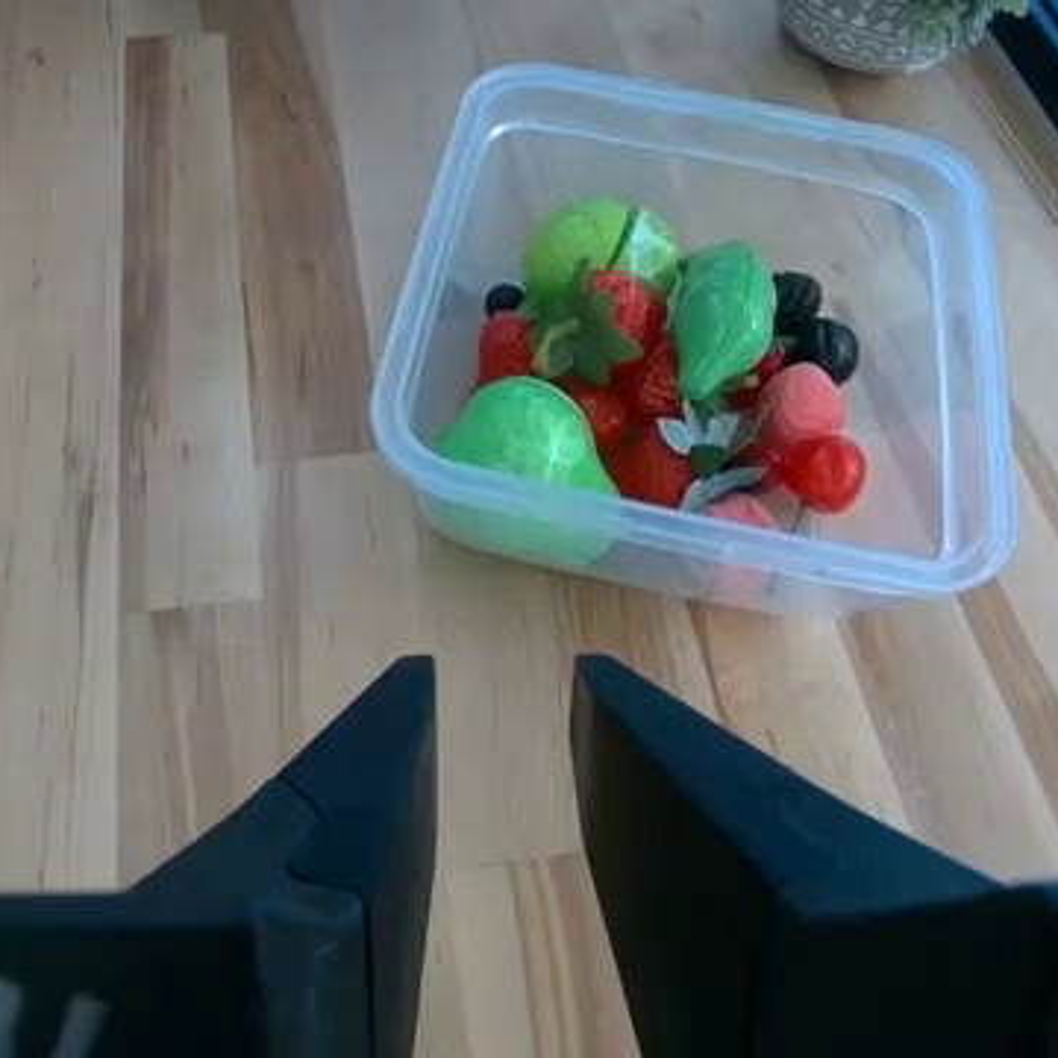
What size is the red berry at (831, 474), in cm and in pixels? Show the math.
Real size ≈ 2.5 cm
Edge pixels: (798, 441), (854, 497)
Apparent size = √((854 - 798)² + (497 - 441)²) = 79 px
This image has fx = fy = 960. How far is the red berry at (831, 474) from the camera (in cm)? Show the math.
Depth = focal length · real size / apparent size = 960 · 2.5 / 79 = 30.4 cm
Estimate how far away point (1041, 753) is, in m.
0.285
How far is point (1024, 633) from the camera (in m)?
0.303
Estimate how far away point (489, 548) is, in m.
0.296
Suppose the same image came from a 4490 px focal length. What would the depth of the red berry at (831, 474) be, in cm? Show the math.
Depth = focal length · real size / apparent size = 4490 · 2.5 / 79 = 142.1 cm
